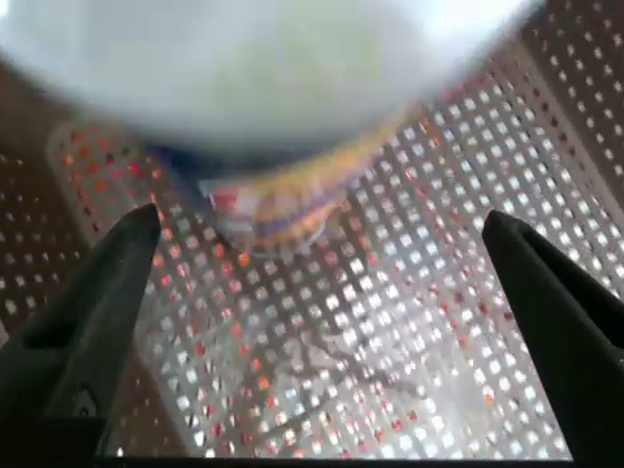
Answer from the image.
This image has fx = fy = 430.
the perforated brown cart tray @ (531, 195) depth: 10.8 in
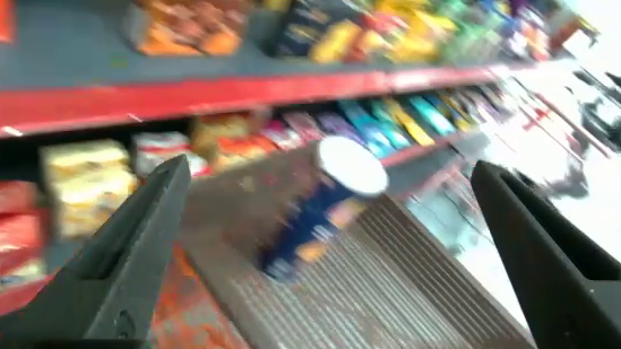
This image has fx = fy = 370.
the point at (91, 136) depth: 24.7 in
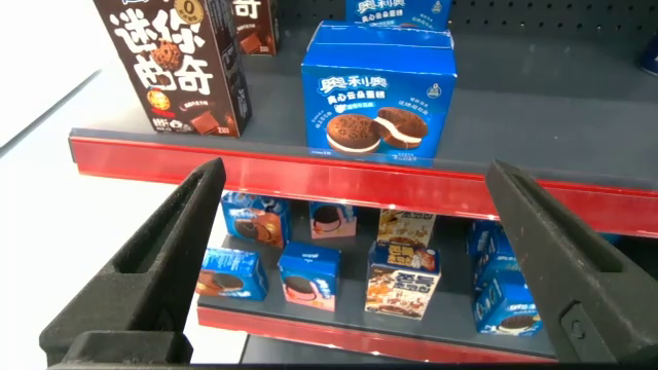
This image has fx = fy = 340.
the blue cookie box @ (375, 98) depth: 10.2 in
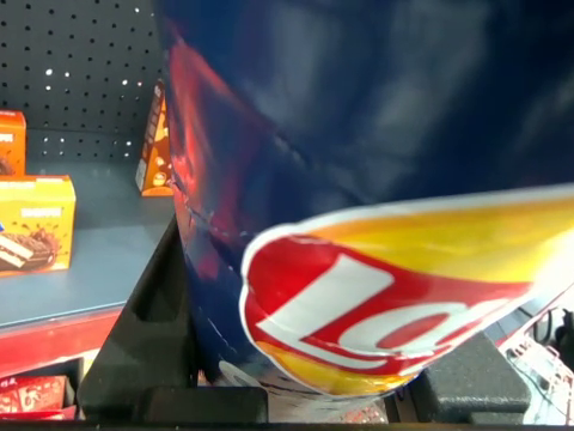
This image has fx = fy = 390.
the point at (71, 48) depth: 18.1 in
